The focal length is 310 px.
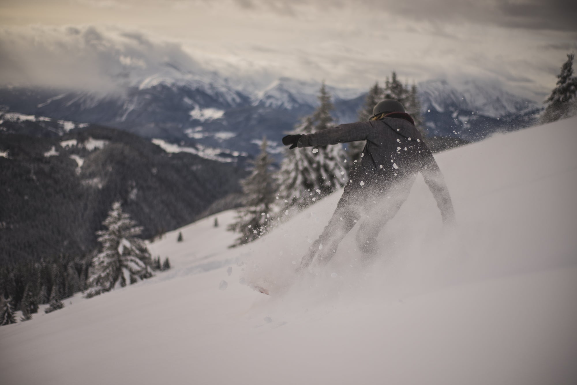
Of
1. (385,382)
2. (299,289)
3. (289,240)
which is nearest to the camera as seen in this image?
(385,382)

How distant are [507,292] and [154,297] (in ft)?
20.2

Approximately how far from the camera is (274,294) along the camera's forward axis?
4.31 meters

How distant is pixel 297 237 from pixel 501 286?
2.73 metres

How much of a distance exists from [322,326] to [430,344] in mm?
1084

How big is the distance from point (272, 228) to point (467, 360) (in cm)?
370

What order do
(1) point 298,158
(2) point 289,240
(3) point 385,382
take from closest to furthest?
(3) point 385,382, (2) point 289,240, (1) point 298,158

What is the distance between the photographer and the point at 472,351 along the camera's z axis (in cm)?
221

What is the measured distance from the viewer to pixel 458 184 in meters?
5.46

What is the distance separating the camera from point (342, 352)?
2.64 metres

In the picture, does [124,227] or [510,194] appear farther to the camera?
[124,227]

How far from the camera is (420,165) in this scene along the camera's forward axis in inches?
151

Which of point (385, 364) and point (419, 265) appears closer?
point (385, 364)

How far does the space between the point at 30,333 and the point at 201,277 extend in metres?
3.34

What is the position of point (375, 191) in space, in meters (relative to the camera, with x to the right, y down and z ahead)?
(1.08, -0.01, 3.85)

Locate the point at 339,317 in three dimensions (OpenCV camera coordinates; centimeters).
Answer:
(54, 132, 325)

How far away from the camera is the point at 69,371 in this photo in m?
3.43

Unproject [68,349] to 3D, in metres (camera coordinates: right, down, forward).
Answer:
(-2.97, 2.13, 4.16)

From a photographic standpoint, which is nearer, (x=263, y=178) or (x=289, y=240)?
(x=289, y=240)

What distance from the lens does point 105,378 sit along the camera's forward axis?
3.07 meters

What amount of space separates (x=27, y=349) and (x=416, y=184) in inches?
258

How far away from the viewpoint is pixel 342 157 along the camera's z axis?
18891 millimetres

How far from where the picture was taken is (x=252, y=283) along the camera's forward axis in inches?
179
